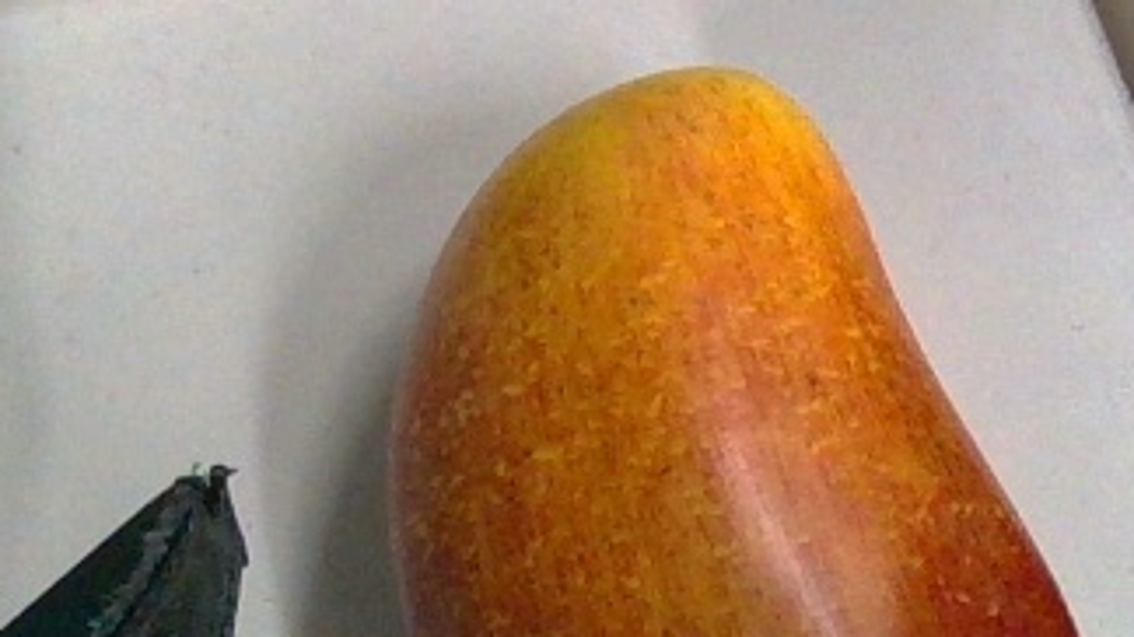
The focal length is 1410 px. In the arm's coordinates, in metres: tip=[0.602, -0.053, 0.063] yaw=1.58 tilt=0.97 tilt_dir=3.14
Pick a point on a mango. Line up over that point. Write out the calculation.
Mango: pixel (743, 596)
Going straight down, the gripper lands at: (779, 537)
Gap right in the picture ≈ -0.004 m
Gap up in the picture ≈ -0.005 m
Picture right, in the arm's axes = (cos(yaw), sin(yaw)) = (cos(1.58), sin(1.58)) = (-0.009, 1.000)
Picture up, in the arm's axes = (-sin(yaw), cos(yaw)) = (-1.000, -0.009)
Move = gap right * picture right + gap up * picture up = -0.004 * (-0.009, 1.000) + (-0.005) * (-1.000, -0.009) = (0.005, -0.004) m
New position = tip + move = (0.602, -0.053) + (0.005, -0.004) = (0.607, -0.057) m
Length of the move = sqrt(0.005^2 + (-0.004)^2) = 0.006 m
Lined up before moving (within 0.02 m)? 0.006 < 0.02, so yes
